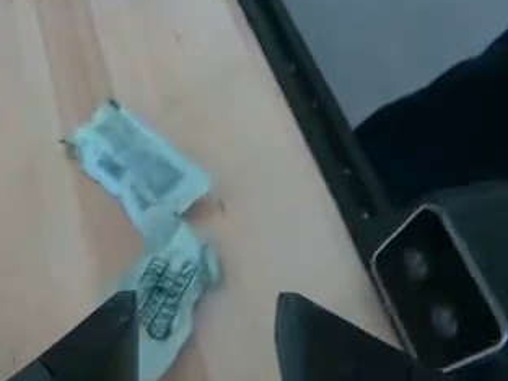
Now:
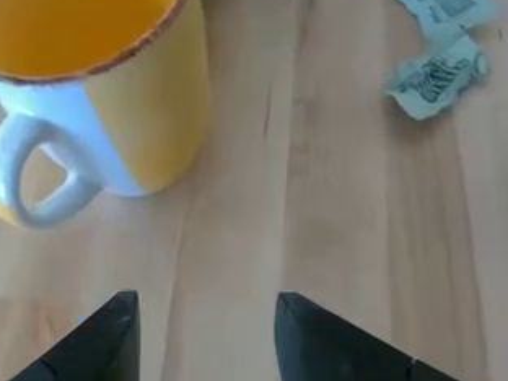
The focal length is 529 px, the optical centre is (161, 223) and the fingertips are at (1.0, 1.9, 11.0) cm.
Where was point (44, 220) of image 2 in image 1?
out of view
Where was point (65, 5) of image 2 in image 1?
out of view
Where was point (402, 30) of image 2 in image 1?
[106, 222]
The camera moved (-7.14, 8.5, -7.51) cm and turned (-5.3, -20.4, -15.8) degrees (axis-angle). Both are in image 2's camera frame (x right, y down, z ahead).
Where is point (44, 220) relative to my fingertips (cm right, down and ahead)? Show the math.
Same point in image 1: out of view, so can't triangulate
Estimated depth ≈ 21.1 cm
Right of the camera = (x − centre x) × depth ÷ focal length = (44 − 161) × 21.1 ÷ 529 = -4.7 cm
Down from the camera = (y − centre y) × depth ÷ focal length = (220 − 223) × 21.1 ÷ 529 = -0.1 cm
From the fingertips = (right, down, depth) − fingertips = (-4.7, -0.1, 21.1) − (1.0, 1.9, 11.0) = (-5.7, -2.0, 10.1) cm
Between the fingers? no
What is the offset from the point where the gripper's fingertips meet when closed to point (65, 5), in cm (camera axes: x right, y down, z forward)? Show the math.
Same point in image 1: out of view, so can't triangulate
Estimated depth ≈ 21.9 cm
Right of the camera = (x − centre x) × depth ÷ focal length = (65 − 161) × 21.9 ÷ 529 = -4.0 cm
Down from the camera = (y − centre y) × depth ÷ focal length = (5 − 223) × 21.9 ÷ 529 = -9.0 cm
From the fingertips = (right, down, depth) − fingertips = (-4.0, -9.0, 21.9) − (1.0, 1.9, 11.0) = (-5.0, -10.9, 10.9) cm
Between the fingers? no
